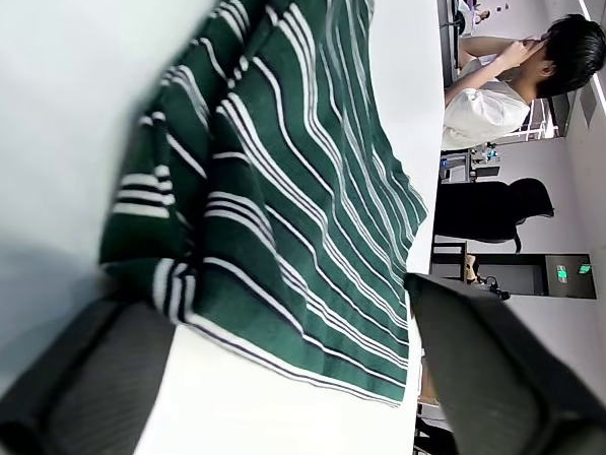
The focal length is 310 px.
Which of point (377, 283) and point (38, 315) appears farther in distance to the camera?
point (377, 283)

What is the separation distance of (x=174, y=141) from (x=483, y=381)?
0.106 meters

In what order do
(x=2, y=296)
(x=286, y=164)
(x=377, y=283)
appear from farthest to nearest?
(x=377, y=283), (x=286, y=164), (x=2, y=296)

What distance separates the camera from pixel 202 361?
0.122 m

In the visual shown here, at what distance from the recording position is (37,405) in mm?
47

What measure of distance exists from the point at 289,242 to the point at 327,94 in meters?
0.079

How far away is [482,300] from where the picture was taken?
68 mm

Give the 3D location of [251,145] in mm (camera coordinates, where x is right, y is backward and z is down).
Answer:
(-20, -119, -31)

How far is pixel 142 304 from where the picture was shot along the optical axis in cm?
7.2

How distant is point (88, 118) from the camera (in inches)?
3.59

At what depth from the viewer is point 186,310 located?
8.1 cm

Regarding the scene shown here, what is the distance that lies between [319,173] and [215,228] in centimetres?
7.3

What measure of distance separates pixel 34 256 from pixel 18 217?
0.034 ft

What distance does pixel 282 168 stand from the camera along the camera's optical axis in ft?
0.446

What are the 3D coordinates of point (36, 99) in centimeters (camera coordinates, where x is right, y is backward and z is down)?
(-6.9, -8.1, -3.3)

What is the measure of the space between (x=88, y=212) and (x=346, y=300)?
0.173 m

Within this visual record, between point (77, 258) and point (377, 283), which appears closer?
point (77, 258)

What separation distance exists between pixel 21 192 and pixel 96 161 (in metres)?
0.020

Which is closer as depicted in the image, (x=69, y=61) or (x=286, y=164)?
(x=69, y=61)

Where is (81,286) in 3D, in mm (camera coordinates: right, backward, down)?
(-63, -87, 17)

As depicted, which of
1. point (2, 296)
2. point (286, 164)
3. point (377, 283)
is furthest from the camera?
point (377, 283)

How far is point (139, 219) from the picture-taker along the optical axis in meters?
0.093

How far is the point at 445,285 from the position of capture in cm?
7.9
